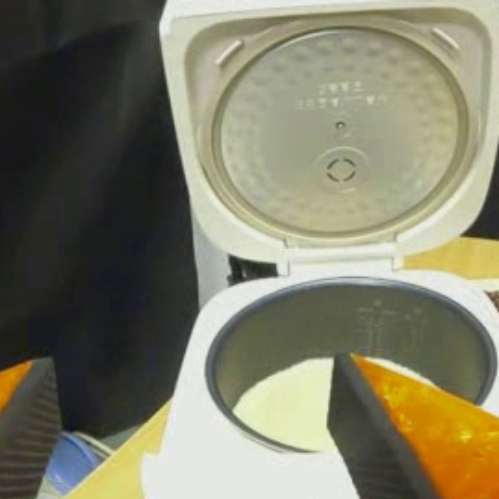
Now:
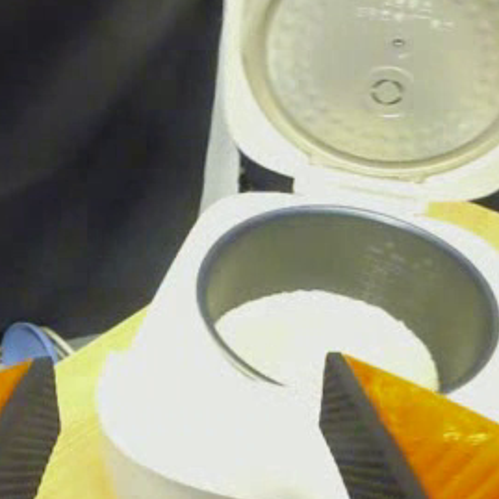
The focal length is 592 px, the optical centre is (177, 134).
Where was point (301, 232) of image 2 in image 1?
[293, 310]
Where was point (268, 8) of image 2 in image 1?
[214, 119]
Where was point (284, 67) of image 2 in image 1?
[242, 169]
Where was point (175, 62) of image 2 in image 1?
[141, 165]
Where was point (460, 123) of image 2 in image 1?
[415, 181]
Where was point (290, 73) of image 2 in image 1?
[248, 172]
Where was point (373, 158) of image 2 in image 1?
[343, 230]
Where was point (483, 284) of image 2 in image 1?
[472, 320]
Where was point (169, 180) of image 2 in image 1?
[166, 272]
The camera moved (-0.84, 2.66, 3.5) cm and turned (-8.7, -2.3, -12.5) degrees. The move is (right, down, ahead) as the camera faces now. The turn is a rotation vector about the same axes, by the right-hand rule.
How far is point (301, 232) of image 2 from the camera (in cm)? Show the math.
Match in image 1: (293, 310)
Lens distortion: too large to triangulate
Depth ~ 45.1 cm
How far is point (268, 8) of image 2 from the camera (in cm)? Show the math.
Match in image 1: (214, 119)
Lens distortion: too large to triangulate
Depth ~ 39.1 cm
